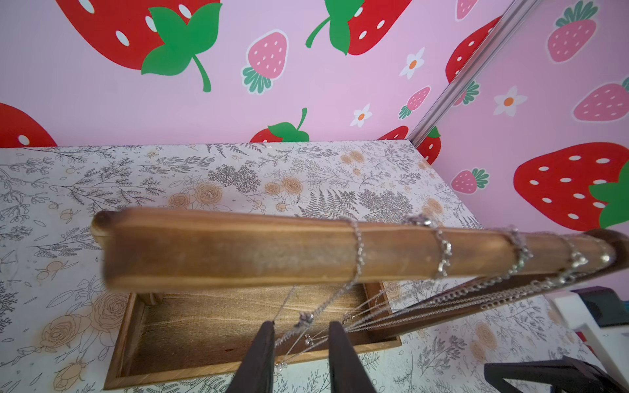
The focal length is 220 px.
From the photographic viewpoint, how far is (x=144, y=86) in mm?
312

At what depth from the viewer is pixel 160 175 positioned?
1.096ft

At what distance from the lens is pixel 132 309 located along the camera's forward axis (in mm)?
206

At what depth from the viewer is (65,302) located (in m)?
0.221

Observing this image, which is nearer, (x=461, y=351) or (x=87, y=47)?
(x=87, y=47)

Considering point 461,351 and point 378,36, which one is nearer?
point 461,351

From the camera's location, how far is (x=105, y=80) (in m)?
0.287

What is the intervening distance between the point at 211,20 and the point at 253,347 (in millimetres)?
364

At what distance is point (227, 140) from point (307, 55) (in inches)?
8.17

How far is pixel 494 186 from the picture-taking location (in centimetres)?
57.7

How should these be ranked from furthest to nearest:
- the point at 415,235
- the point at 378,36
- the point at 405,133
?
the point at 405,133, the point at 378,36, the point at 415,235

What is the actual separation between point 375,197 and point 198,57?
1.253 ft

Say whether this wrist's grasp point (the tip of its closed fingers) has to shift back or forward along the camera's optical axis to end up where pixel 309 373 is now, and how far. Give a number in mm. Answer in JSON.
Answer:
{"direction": "forward", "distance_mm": 156}

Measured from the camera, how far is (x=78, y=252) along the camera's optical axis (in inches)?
9.75

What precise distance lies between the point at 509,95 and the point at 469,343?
53.4cm

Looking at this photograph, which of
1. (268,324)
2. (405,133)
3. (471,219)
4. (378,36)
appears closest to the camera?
(268,324)

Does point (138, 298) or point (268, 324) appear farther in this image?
point (138, 298)

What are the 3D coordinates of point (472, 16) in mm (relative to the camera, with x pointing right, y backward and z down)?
(350, -464, -371)

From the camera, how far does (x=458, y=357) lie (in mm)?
320

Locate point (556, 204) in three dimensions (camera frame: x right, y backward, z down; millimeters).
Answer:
(555, -487, 0)

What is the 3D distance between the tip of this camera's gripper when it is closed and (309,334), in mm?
205

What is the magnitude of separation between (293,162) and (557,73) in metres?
0.578

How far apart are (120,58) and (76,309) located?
279 millimetres

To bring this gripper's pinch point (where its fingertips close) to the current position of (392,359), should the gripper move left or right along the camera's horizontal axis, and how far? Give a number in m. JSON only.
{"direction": "right", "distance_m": 0.113}

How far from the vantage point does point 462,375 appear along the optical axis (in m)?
0.307

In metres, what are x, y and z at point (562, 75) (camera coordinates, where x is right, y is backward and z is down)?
(0.526, -0.452, -0.248)

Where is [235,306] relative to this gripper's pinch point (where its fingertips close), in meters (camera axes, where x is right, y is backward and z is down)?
(-0.085, -0.168, 0.064)
